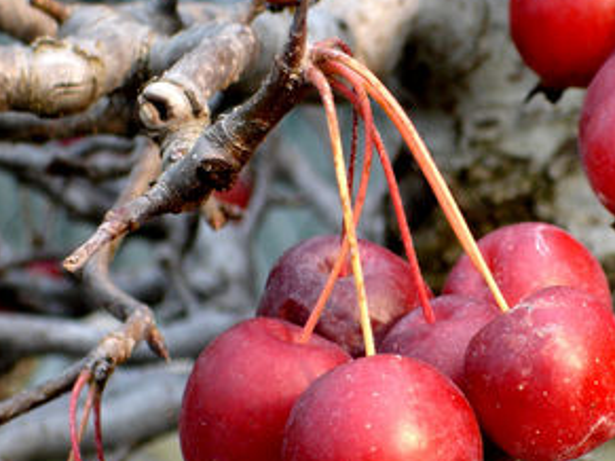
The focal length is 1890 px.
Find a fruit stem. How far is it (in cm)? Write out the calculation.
Pixel: (345, 201)
Edges: (318, 68), (373, 354)
Apparent size = √((373 − 318)² + (354 − 68)²) = 291 px
True size ≈ 3.0 cm
Depth = focal length × true size / apparent size = 1890 × 3.0 / 291 = 19.5 cm
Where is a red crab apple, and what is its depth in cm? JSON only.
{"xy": [383, 459], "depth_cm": 19.4}
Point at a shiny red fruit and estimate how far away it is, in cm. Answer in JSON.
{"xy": [248, 411], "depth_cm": 20.6}
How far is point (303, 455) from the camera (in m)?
0.196
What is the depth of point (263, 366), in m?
0.207
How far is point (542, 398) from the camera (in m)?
0.200
